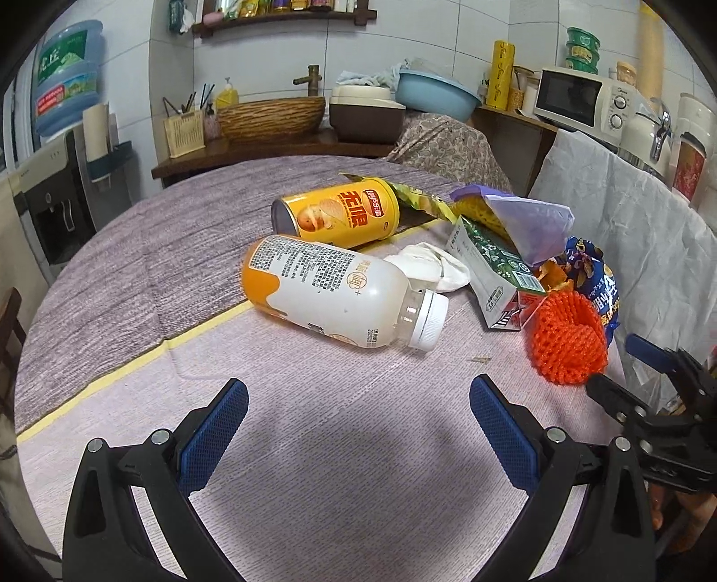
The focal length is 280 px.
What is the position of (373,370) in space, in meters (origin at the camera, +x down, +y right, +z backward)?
(0.048, 0.009, -0.186)

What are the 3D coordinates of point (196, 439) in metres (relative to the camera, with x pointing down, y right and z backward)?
(0.042, -0.050, -0.065)

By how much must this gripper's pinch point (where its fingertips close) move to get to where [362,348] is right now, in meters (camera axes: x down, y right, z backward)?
(0.000, 0.002, -0.068)

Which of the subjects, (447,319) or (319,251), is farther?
(447,319)

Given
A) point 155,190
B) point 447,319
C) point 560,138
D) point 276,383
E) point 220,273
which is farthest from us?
point 155,190

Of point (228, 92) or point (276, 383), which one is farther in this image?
point (228, 92)

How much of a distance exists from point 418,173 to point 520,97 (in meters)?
0.873

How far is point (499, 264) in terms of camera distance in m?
0.205

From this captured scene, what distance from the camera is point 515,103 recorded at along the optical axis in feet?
2.682

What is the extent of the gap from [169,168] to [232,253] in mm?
715

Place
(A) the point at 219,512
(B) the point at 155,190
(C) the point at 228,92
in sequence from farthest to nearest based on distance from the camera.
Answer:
(C) the point at 228,92 > (B) the point at 155,190 > (A) the point at 219,512

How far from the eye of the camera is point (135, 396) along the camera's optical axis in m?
0.141

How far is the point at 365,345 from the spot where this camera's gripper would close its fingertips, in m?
0.045

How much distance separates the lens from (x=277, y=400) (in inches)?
6.34

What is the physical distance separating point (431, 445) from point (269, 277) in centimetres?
14.7

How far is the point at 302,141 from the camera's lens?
2.392ft

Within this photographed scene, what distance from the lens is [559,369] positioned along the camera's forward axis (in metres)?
0.173

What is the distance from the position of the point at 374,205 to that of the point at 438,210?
8.7 centimetres

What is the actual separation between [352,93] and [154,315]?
755mm

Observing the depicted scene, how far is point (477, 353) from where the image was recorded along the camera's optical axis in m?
0.201

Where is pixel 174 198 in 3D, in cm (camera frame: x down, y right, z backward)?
(-18.0, -32.9, -38.2)

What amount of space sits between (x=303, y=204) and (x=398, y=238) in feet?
0.434

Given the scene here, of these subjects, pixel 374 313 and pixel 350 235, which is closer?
pixel 374 313

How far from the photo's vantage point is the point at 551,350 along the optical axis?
0.579 feet

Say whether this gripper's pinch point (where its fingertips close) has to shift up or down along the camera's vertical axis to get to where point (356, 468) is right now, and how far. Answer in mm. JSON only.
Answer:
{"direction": "down", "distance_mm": 60}

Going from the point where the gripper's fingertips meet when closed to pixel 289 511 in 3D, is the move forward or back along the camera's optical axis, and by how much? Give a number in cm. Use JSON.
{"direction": "back", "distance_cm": 1.9}

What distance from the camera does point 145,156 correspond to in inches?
24.70
